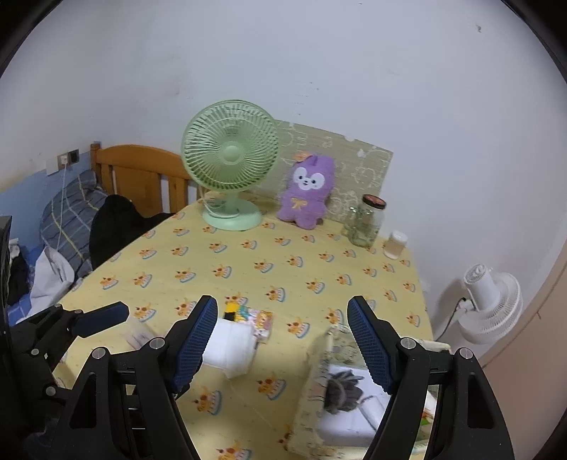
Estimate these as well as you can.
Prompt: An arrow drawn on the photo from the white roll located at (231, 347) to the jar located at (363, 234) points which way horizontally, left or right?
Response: right

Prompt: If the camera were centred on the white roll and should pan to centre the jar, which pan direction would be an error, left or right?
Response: left

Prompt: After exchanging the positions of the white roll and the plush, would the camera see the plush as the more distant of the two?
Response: no

